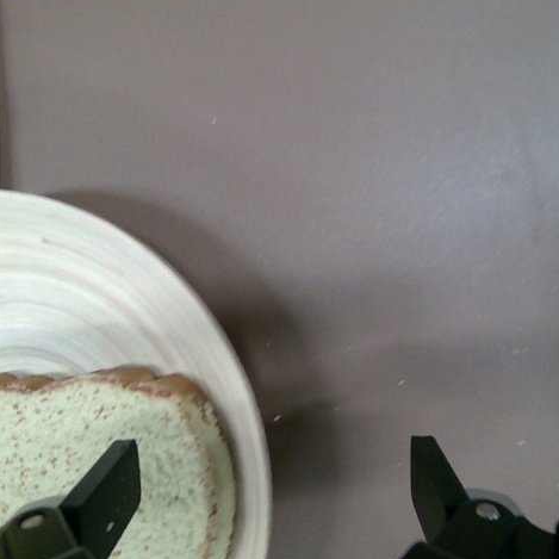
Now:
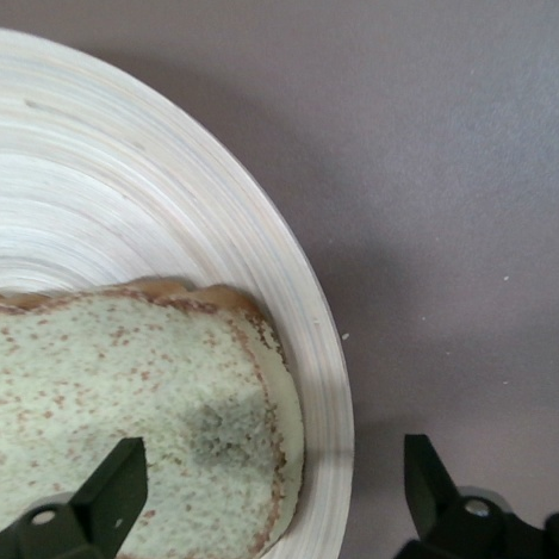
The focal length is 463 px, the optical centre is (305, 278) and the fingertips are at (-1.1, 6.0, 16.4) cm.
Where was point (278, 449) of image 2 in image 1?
[210, 501]
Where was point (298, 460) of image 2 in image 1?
[228, 512]
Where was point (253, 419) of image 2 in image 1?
[193, 477]
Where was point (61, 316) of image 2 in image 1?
[59, 395]
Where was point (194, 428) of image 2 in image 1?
[152, 484]
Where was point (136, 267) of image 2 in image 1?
[116, 357]
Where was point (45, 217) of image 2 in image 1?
[50, 318]
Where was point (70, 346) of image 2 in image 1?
[64, 418]
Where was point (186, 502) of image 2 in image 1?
[145, 543]
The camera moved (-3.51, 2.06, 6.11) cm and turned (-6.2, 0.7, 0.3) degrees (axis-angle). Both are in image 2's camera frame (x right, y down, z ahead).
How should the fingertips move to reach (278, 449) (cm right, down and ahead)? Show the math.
Match in image 1: (210, 501)
Lens distortion: small
With the camera's turn undone = (210, 501) rotated by (6.2, -0.7, -0.3) degrees = (209, 443)
Shift in x = 209 − 278 = -69 px
Pixels from centre = 209 − 305 = -96 px
Depth = (focal length × move right − pixels from centre × move ahead) / shift = (463 × (-3.51) − (-96) × 6.11) / (-69) = (-1625.13 − (-586.56)) / (-69) = -1038.57 / (-69) = 15.1 cm
Right of the camera = (x − centre x) × depth / focal length = (278 − 305) × 15.1 / 463 = -0.9 cm
Down from the camera = (y − centre y) × depth / focal length = (449 − 278) × 15.1 / 463 = 5.6 cm
From the fingertips = (right, down, depth) − fingertips = (-0.9, 5.6, 15.1) − (-1.1, 6.0, 16.4) = (0.2, -0.4, -1.3) cm
Between the fingers? yes
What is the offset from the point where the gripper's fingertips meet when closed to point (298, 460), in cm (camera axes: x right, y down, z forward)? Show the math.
Match in image 1: (228, 512)
Lens distortion: small
With the camera's turn undone = (228, 512) rotated by (6.2, -0.7, -0.3) degrees = (227, 453)
Shift in x = 227 − 298 = -71 px
Pixels from centre = 227 − 305 = -78 px
Depth = (focal length × move right − pixels from centre × move ahead) / shift = (463 × (-3.51) − (-78) × 6.11) / (-71) = (-1625.13 − (-476.58)) / (-71) = -1148.55 / (-71) = 16.2 cm
Right of the camera = (x − centre x) × depth / focal length = (298 − 305) × 16.2 / 463 = -0.2 cm
Down from the camera = (y − centre y) × depth / focal length = (460 − 278) × 16.2 / 463 = 6.4 cm
From the fingertips = (right, down, depth) − fingertips = (-0.2, 6.4, 16.2) − (-1.1, 6.0, 16.4) = (0.9, 0.4, -0.2) cm
Between the fingers? yes
